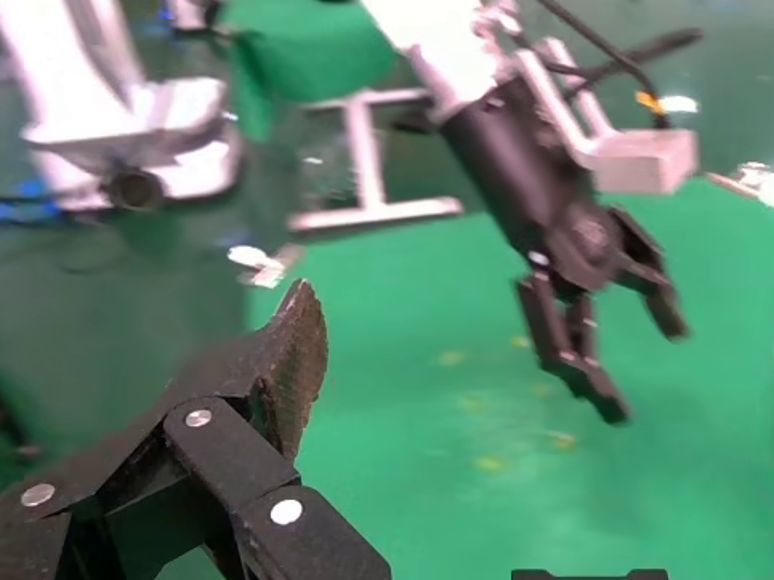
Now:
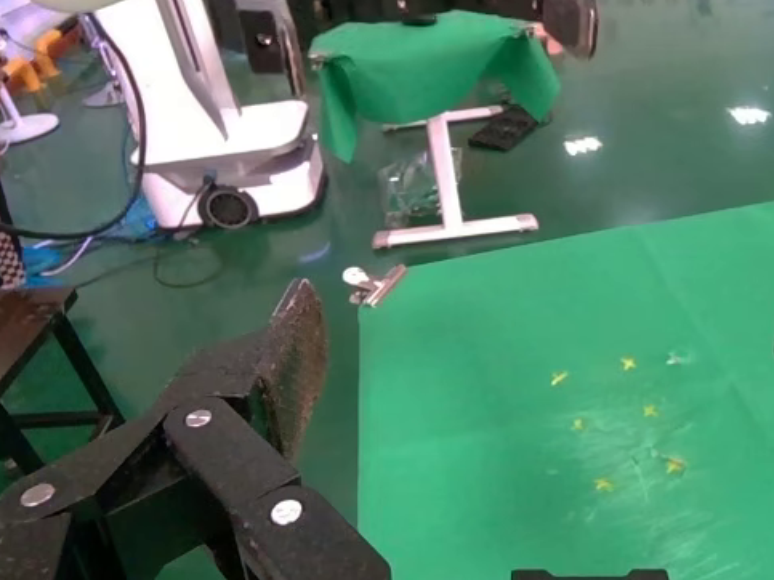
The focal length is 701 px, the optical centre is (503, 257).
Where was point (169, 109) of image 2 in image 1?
[66, 86]
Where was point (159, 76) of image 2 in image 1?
[55, 50]
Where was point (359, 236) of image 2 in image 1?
[275, 218]
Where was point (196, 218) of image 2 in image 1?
[99, 200]
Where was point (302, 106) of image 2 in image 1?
[216, 84]
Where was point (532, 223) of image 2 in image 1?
[455, 206]
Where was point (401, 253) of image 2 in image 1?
[318, 236]
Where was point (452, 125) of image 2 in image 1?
[374, 107]
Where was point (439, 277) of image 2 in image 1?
[336, 260]
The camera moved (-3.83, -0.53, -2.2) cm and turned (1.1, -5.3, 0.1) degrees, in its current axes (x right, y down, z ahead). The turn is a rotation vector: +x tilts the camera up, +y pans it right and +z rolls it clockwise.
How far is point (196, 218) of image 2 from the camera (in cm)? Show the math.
Match in image 1: (99, 200)
Lens distortion: small
Corrected for the turn = (99, 200) rotated by (-1.1, 5.3, -0.1) degrees = (182, 216)
Disparity in x = 182 - 196 = -14 px
Pixels from centre = 182 - 503 = -321 px
Depth = (focal length * move right - pixels from centre * move ahead) / disparity = (701 * (-3.83) - (-321) * (-2.2)) / (-14) = (-2684.83 - 706.2) / (-14) = -3391.03 / (-14) = 242.2 cm
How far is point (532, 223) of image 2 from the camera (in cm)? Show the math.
Match in image 1: (455, 206)
Lens distortion: small
Corrected for the turn = (455, 206) rotated by (-1.1, 5.3, -0.1) degrees = (520, 220)
Disparity in x = 520 - 532 = -12 px
Pixels from centre = 520 - 503 = 17 px
Depth = (focal length * move right - pixels from centre * move ahead) / disparity = (701 * (-3.83) - 17 * (-2.2)) / (-12) = (-2684.83 - (-37.4)) / (-12) = -2647.43 / (-12) = 220.6 cm
